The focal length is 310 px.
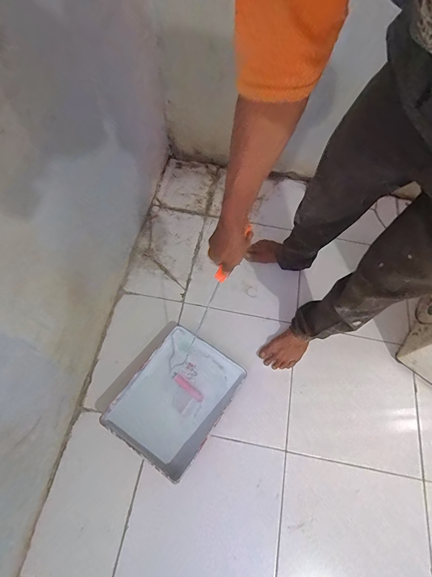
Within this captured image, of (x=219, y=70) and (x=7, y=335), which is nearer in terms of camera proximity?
(x=7, y=335)

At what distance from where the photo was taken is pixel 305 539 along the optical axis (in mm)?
838

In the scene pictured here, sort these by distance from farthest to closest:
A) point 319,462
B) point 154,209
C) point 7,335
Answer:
point 154,209
point 319,462
point 7,335

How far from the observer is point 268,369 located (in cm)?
102.4

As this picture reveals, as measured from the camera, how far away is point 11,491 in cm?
71.5

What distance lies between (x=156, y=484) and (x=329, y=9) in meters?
1.020

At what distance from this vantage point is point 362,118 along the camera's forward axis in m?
0.583

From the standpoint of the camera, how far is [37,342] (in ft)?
2.279

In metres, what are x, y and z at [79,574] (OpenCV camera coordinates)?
(-0.342, 0.717, 0.784)

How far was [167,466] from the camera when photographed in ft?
2.813

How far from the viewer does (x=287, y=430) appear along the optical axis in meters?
0.950

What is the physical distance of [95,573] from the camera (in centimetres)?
78.6

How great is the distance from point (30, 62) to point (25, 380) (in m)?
0.603

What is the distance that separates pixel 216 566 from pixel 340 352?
0.698 metres

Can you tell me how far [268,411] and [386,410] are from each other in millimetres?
388

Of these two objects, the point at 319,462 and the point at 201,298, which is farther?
the point at 201,298

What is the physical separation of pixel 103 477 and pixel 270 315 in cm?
71.7

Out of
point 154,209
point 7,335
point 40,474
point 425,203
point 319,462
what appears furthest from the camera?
point 154,209

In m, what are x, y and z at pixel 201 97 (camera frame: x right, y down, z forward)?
(-0.053, -0.680, 1.116)

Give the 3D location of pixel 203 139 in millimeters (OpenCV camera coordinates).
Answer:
(-48, -591, 1246)

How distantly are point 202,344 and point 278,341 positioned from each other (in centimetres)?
25.2

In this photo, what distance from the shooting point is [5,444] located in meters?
0.644

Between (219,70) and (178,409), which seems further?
(219,70)
